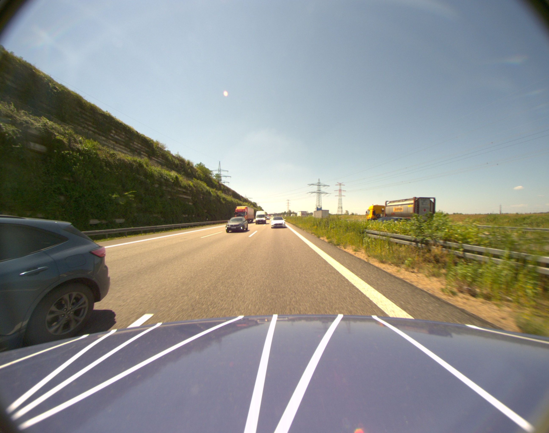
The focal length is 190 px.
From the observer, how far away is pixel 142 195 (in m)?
24.1

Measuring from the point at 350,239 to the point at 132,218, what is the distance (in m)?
22.9

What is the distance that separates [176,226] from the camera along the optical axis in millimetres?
25648

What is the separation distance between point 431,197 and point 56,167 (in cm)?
3538

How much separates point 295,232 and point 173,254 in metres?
11.6

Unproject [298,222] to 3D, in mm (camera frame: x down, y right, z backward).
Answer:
(543, 3617, -29869)

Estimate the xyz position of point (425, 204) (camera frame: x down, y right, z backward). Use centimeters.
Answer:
(-152, 1660, -2130)

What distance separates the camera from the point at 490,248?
14.2 ft

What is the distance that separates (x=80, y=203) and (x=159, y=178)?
1347 centimetres

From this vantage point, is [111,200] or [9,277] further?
[111,200]

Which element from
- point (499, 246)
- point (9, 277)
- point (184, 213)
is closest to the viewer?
point (9, 277)

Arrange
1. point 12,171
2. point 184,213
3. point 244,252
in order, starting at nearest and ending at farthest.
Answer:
1. point 244,252
2. point 12,171
3. point 184,213

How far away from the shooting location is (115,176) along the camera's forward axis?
67.8 ft

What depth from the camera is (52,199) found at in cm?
1407

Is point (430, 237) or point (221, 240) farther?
point (221, 240)

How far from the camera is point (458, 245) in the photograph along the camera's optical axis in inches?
185

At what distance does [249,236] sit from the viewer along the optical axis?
51.9 ft

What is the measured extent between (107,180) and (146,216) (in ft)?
19.3

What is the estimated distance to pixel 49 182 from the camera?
14.1m

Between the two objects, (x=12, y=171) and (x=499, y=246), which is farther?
(x=12, y=171)

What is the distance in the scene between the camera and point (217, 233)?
62.3 ft

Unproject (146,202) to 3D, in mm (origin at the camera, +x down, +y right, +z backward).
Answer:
(-2018, -16399, -24511)

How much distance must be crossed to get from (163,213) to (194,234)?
12654mm
